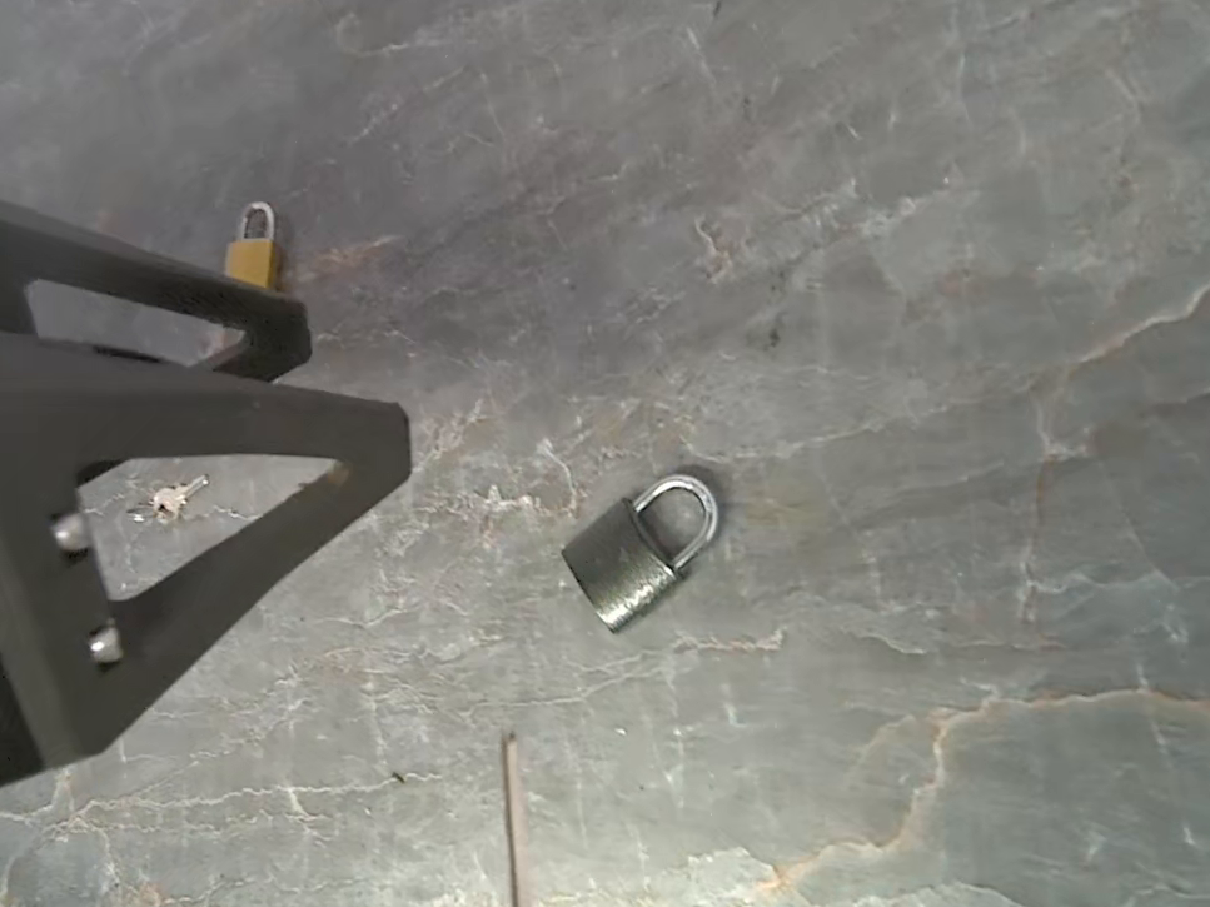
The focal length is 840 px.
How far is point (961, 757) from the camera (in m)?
0.232
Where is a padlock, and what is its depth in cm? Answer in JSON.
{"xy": [622, 571], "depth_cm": 27.5}
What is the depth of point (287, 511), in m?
0.163
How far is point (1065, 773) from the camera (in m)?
0.221
